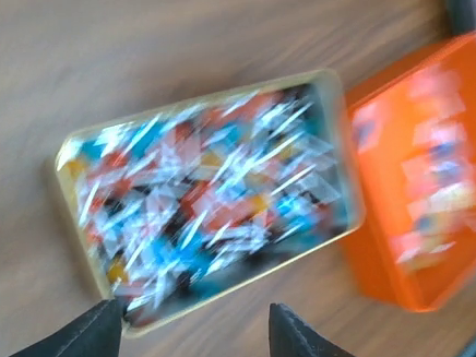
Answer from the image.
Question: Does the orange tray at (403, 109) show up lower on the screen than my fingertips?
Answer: no

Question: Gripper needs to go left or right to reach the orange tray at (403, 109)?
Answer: right

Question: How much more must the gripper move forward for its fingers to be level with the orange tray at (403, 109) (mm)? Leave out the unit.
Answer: 267

